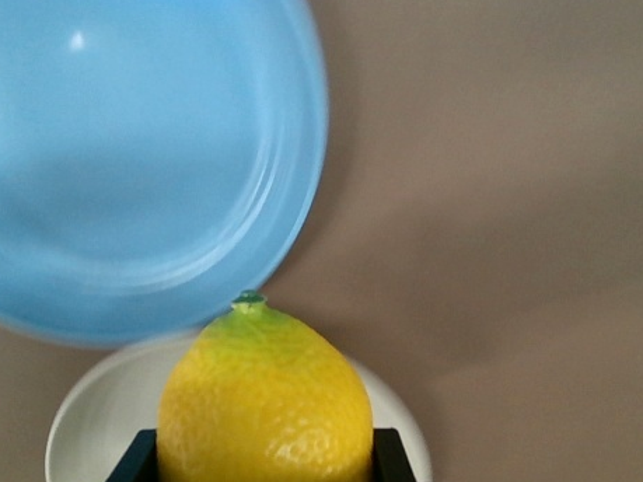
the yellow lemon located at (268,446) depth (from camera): 0.119 meters
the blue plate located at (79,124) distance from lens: 0.223 meters
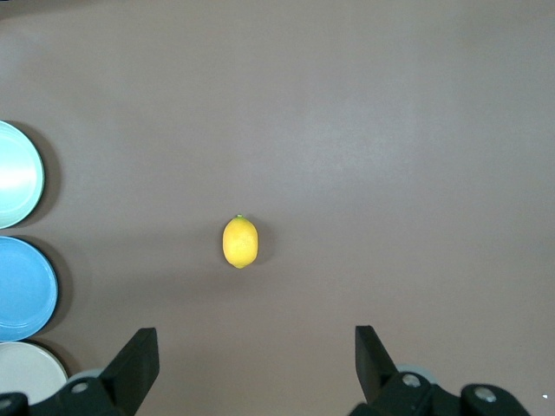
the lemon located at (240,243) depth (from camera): 0.560 meters
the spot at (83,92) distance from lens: 0.604 meters
